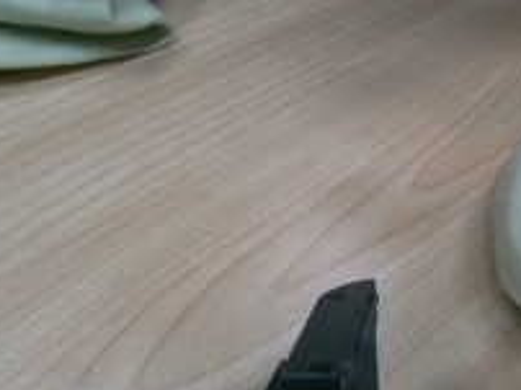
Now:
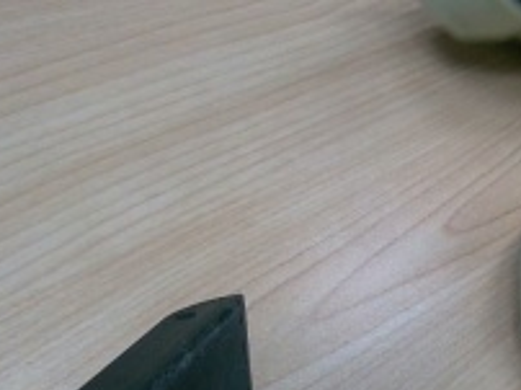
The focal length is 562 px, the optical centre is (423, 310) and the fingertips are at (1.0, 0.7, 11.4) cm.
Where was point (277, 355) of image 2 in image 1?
[245, 327]
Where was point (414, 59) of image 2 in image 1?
[369, 14]
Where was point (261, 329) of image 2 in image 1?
[228, 302]
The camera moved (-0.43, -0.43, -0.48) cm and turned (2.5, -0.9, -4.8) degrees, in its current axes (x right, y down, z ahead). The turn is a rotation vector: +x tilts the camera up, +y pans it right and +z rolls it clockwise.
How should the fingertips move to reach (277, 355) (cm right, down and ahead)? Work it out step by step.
In image 1: (245, 327)
Lens distortion: small
Without the rotation = (245, 327) rotated by (-2.5, 0.9, 4.8) degrees = (253, 337)
Parallax in x = 253 - 277 = -24 px
Pixels from centre = 253 - 423 = -170 px
Depth = (focal length · move right - pixels from centre · move ahead) / parallax = (562 · (-0.43) - (-170) · (-0.48)) / (-24) = (-241.66 - 81.6) / (-24) = -323.26 / (-24) = 13.5 cm
Right of the camera = (x - centre x) · depth / focal length = (277 - 423) · 13.5 / 562 = -3.5 cm
Down from the camera = (y - centre y) · depth / focal length = (355 - 310) · 13.5 / 562 = 1.1 cm
Offset = (right, down, depth) - fingertips = (-3.5, 1.1, 13.5) - (1.0, 0.7, 11.4) = (-4.5, 0.4, 2.1) cm
Between the fingers? no
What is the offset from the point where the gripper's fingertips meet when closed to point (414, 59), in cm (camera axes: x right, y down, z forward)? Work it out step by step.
In image 1: (369, 14)
Lens distortion: small
Without the rotation = (369, 14) rotated by (-2.5, 0.9, 4.8) degrees = (402, 42)
Parallax in y = 42 - 59 = -17 px
Pixels from centre = 42 - 310 = -268 px
Depth = (focal length · move down - pixels from centre · move ahead) / parallax = (562 · (-0.43) - (-268) · (-0.48)) / (-17) = (-241.66 - 128.64) / (-17) = -370.3 / (-17) = 21.8 cm
Right of the camera = (x - centre x) · depth / focal length = (414 - 423) · 21.8 / 562 = -0.3 cm
Down from the camera = (y - centre y) · depth / focal length = (59 - 310) · 21.8 / 562 = -9.7 cm
Offset = (right, down, depth) - fingertips = (-0.3, -9.7, 21.8) - (1.0, 0.7, 11.4) = (-1.3, -10.4, 10.4) cm
Between the fingers? no
